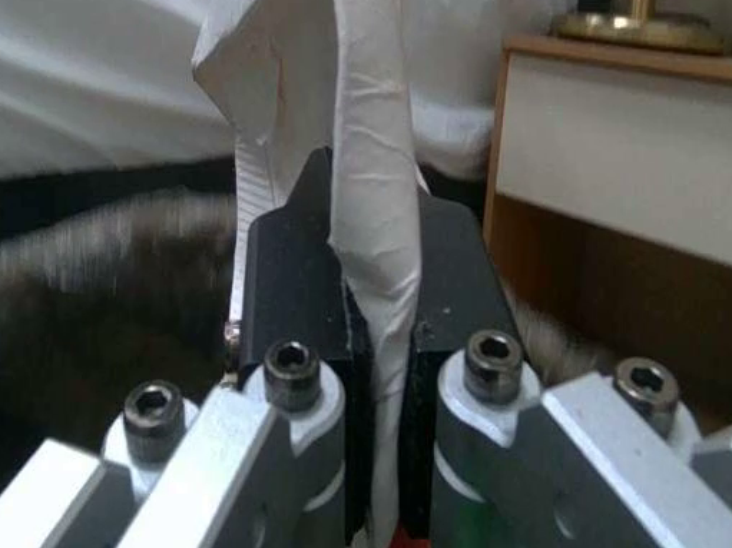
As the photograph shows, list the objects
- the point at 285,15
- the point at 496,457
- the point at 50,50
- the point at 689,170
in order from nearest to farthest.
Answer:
the point at 496,457 < the point at 285,15 < the point at 50,50 < the point at 689,170

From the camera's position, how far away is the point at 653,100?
2.611ft

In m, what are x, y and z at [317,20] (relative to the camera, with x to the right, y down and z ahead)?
(-0.010, -0.038, 0.136)

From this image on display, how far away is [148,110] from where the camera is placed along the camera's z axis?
2.062 ft

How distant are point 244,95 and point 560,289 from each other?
103.5 centimetres

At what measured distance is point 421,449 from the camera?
10.4 centimetres

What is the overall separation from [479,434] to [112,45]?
1.911 ft

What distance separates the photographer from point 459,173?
3.050ft

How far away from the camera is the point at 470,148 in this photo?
917 mm

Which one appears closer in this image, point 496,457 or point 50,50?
point 496,457

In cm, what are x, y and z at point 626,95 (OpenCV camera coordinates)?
(29.4, -15.4, 81.4)

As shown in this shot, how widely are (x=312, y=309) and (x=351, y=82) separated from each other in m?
0.028

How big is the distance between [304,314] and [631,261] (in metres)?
1.145

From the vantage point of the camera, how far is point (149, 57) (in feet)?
2.031

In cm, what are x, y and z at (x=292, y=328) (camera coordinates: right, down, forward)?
(-1.0, 0.6, 10.0)

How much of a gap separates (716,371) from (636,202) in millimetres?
393

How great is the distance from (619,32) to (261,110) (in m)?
0.798

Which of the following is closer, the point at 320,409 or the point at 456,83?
the point at 320,409

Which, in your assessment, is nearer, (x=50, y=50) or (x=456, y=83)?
(x=50, y=50)

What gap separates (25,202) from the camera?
586 millimetres

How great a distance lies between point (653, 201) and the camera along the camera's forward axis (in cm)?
82.3

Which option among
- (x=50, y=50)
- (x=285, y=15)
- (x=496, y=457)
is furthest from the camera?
(x=50, y=50)

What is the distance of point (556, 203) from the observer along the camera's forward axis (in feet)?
2.965
